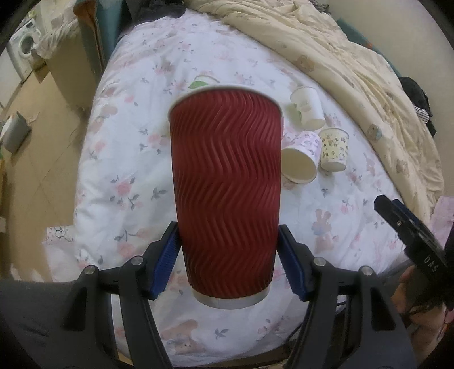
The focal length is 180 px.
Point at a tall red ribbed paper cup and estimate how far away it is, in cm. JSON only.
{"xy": [225, 184], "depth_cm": 8.5}
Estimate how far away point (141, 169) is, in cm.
22.4
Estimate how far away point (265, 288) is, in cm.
9.8
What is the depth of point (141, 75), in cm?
27.6
